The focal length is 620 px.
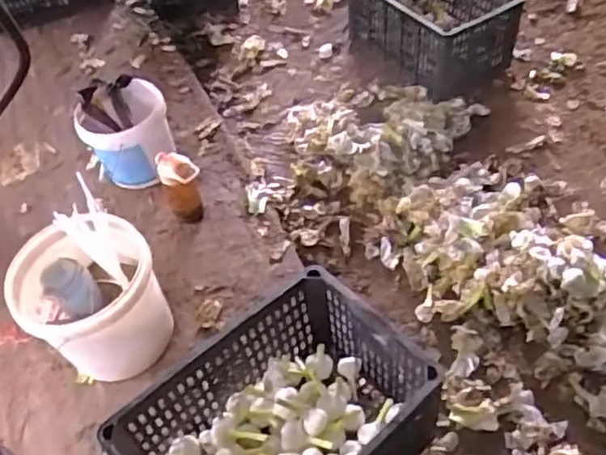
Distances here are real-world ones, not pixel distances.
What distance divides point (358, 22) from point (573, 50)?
603mm

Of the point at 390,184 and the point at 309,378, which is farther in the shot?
the point at 390,184

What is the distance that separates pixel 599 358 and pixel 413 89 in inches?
32.78

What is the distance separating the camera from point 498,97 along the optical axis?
63.94 inches

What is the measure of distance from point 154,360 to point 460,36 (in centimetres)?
109.6

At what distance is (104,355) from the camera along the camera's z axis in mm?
1187

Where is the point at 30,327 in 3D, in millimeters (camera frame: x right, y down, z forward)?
(-455, 167, 1050)

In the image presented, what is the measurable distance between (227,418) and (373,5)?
1.16m

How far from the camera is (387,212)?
144.8cm

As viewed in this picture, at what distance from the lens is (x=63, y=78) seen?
168.3cm

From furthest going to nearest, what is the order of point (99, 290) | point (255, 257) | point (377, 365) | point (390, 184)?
point (390, 184) > point (255, 257) > point (99, 290) > point (377, 365)

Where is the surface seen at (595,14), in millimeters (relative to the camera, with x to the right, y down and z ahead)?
(848, -615, 1790)

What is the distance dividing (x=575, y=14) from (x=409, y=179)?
2.661 feet

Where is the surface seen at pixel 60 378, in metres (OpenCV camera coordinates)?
(-0.468, 0.292, 1.212)

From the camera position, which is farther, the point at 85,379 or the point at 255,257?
the point at 255,257

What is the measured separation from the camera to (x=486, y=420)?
3.762 ft

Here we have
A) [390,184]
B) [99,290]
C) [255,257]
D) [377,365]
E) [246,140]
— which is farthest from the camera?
[246,140]

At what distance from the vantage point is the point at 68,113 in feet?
5.33

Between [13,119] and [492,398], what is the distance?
1.34 metres

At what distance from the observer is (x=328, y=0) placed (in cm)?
191.1

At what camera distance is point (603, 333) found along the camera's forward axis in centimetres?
117.4

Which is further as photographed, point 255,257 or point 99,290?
point 255,257

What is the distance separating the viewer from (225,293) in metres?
1.28
